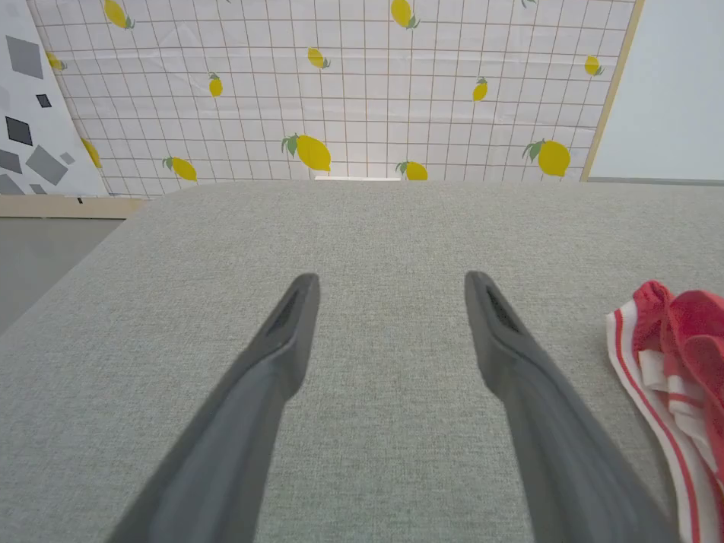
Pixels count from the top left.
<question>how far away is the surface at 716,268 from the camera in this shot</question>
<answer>0.267 metres</answer>
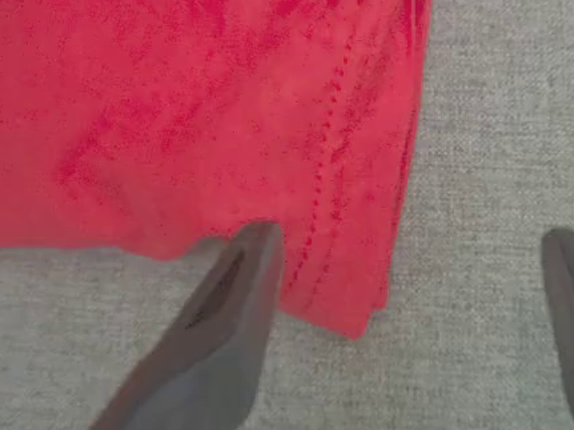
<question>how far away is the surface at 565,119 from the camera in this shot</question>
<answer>0.130 metres</answer>
